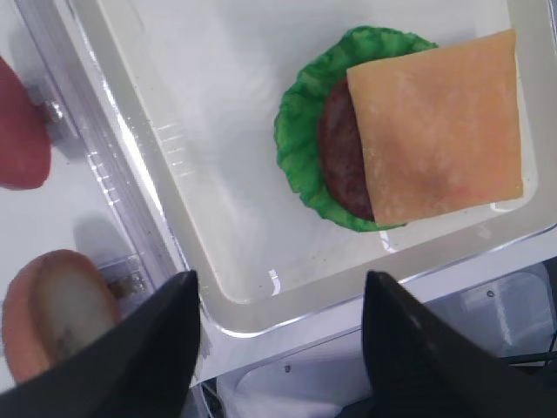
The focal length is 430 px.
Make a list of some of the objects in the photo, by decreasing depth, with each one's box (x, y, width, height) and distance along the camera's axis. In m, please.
- white plastic tray: [72, 0, 485, 333]; 0.255 m
- brown toy meat patty: [318, 78, 56, 142]; 0.230 m
- orange square cheese slice: [347, 30, 176, 195]; 0.219 m
- red toy food: [0, 57, 50, 132]; 0.206 m

